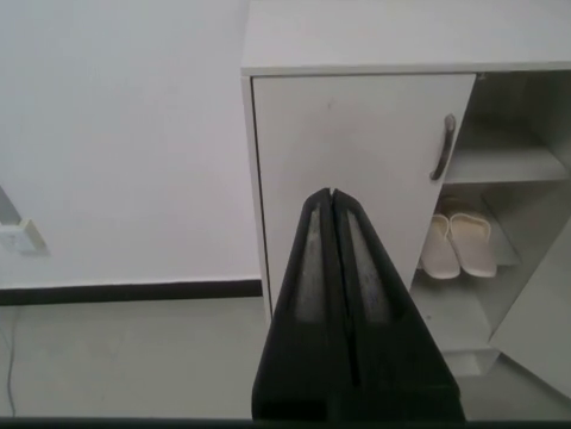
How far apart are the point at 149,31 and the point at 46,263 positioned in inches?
26.68

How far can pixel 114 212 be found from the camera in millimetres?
894

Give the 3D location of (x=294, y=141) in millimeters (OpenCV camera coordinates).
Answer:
(11, -84, 450)

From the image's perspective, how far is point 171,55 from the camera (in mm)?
666

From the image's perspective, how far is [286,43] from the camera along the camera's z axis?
43.8cm

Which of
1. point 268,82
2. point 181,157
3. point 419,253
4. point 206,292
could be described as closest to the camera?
point 268,82

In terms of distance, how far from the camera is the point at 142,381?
95.4 cm

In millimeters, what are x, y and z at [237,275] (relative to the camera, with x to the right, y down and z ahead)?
(-129, 165, 1061)

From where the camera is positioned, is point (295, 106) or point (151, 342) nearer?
point (295, 106)

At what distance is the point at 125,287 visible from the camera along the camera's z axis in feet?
3.48

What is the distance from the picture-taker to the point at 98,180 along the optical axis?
2.737 ft

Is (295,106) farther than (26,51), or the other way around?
(26,51)

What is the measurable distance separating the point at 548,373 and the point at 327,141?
70.4 cm

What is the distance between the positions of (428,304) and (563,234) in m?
0.37

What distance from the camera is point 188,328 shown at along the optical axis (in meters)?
1.04

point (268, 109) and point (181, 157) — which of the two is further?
point (181, 157)

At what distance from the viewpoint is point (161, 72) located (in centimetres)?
68.4

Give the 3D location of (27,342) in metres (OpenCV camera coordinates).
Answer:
(-0.668, 0.333, 1.032)

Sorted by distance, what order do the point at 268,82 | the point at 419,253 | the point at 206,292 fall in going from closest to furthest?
1. the point at 268,82
2. the point at 419,253
3. the point at 206,292

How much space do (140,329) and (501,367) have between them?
93.7 centimetres

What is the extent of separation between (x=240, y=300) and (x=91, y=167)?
0.51m

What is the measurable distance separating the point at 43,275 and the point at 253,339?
0.57 m

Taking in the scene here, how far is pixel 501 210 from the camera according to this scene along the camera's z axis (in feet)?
2.67
